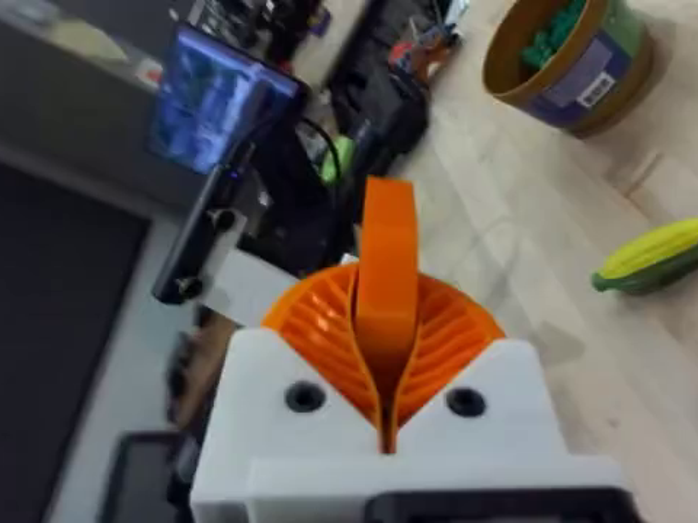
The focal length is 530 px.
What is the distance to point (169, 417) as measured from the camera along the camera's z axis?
2.079 m

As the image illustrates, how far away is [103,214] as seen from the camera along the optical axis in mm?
3129

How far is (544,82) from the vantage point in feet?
1.523

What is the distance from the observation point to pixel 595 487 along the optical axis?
10.5 cm

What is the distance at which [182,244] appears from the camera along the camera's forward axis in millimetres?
441

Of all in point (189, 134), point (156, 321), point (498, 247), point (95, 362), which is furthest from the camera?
point (156, 321)

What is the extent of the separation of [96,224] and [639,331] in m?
3.117

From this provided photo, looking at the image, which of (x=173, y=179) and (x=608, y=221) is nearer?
(x=608, y=221)

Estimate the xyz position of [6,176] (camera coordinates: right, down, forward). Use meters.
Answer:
(-1.843, -0.460, 2.936)

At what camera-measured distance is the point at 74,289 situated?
2634 millimetres

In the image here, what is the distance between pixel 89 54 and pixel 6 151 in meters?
0.751

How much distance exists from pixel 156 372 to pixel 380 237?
101.14 inches

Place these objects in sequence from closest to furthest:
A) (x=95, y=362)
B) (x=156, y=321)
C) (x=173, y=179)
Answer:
(x=95, y=362), (x=156, y=321), (x=173, y=179)

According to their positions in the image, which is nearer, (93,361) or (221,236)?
(221,236)

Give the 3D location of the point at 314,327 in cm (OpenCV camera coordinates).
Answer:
(-1.1, 2.1, 17.0)

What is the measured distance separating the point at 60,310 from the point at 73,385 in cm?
41.9

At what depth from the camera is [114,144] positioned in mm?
3176

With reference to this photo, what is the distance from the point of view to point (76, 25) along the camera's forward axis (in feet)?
9.246

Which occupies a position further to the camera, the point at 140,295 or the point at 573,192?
the point at 140,295

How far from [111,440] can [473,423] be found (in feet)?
7.832

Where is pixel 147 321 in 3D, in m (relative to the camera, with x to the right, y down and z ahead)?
(-1.010, 0.303, 2.723)

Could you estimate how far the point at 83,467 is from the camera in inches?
81.31

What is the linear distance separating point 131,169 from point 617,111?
3.226 m
